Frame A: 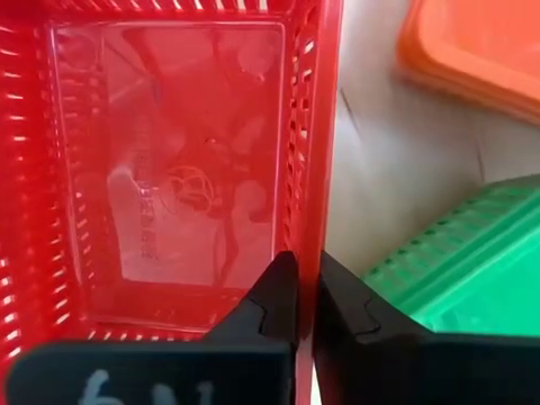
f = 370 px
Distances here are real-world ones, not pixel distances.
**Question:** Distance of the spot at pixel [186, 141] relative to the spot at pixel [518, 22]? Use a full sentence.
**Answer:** Measured point to point, the spot at pixel [518, 22] and the spot at pixel [186, 141] are 0.158 metres apart.

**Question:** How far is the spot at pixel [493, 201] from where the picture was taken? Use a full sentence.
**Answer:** The image puts the spot at pixel [493, 201] at a depth of 0.159 metres.

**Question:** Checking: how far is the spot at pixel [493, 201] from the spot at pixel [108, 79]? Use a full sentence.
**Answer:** Taking depth into account, the spot at pixel [493, 201] and the spot at pixel [108, 79] are 0.174 metres apart.

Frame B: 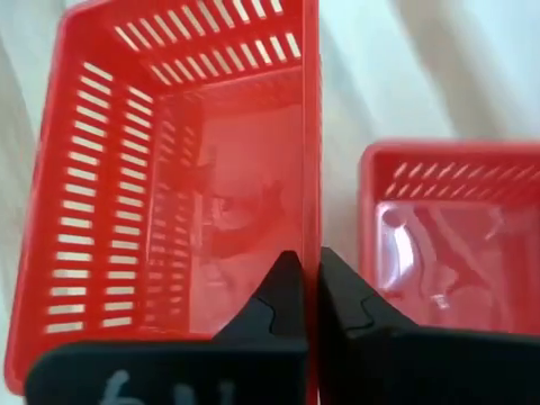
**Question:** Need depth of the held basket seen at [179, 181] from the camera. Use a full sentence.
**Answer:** The distance between the camera and the held basket seen at [179, 181] comes out to 0.187 metres.

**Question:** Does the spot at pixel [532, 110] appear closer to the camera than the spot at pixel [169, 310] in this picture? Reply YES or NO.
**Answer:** NO.

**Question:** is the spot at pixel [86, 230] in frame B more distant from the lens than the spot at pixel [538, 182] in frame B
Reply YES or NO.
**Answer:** NO.

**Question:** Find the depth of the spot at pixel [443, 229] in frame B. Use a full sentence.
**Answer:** Relative to the camera, the spot at pixel [443, 229] in frame B sits at a depth of 0.225 metres.

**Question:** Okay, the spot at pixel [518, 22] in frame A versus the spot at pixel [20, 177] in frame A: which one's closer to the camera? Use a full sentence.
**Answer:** Measured from the camera, the closer of the spot at pixel [518, 22] in frame A and the spot at pixel [20, 177] in frame A is the spot at pixel [20, 177] in frame A.

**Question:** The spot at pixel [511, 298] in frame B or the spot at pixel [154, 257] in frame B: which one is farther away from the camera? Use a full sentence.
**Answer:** Of the spot at pixel [511, 298] in frame B and the spot at pixel [154, 257] in frame B, the one farther from the camera is the spot at pixel [511, 298] in frame B.

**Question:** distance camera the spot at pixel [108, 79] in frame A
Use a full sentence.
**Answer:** Along the camera's viewing axis, the spot at pixel [108, 79] in frame A is 0.155 metres out.

